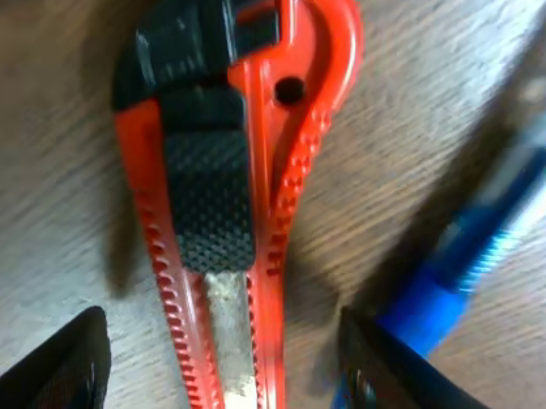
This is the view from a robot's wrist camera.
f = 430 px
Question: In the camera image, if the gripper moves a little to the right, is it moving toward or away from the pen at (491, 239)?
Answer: toward

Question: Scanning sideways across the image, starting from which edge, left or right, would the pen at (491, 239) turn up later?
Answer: left

